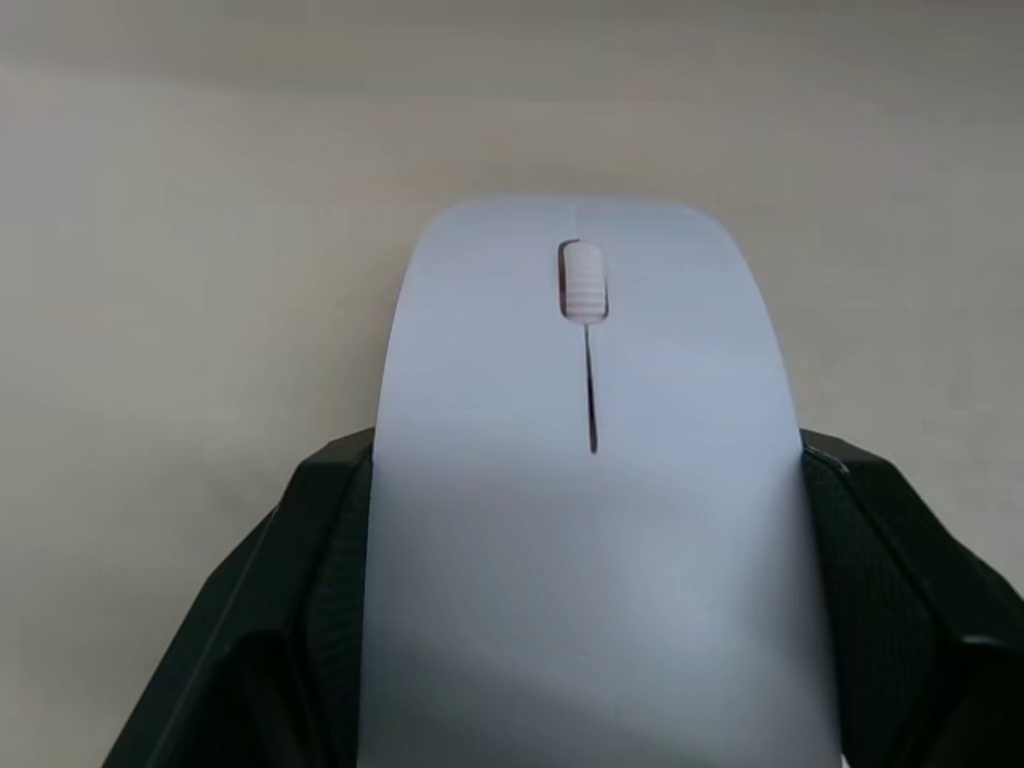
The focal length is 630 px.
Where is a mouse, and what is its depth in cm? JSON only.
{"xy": [592, 596], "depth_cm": 7.3}
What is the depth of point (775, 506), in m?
0.079
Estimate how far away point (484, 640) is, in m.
0.071
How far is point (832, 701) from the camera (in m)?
0.072
